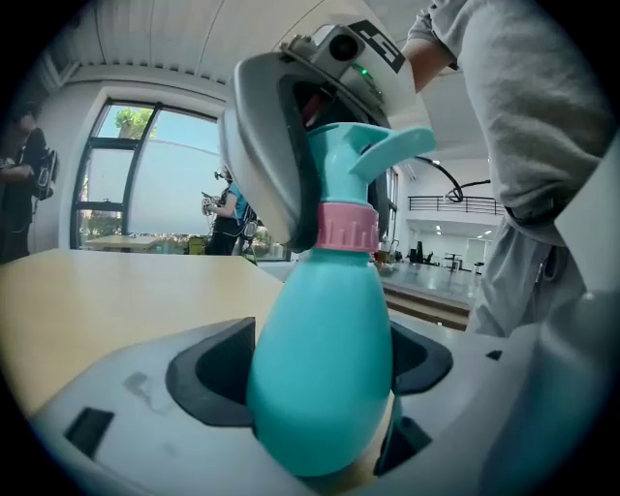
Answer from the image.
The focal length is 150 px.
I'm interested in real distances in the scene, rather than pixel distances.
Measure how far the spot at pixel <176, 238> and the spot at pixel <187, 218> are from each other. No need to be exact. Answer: 32cm
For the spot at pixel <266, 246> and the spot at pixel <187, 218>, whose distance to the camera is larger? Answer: The spot at pixel <266, 246> is deeper.
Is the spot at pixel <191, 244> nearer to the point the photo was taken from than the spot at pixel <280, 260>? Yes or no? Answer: yes
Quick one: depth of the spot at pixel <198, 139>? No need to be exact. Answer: The depth is 149cm.
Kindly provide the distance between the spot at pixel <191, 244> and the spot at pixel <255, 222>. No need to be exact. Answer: That's roughly 100cm.
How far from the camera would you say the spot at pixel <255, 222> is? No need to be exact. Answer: Close to 140cm.
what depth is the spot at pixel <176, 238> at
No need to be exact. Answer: Depth: 157cm.
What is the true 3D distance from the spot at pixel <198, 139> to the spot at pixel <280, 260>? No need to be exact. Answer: 248cm
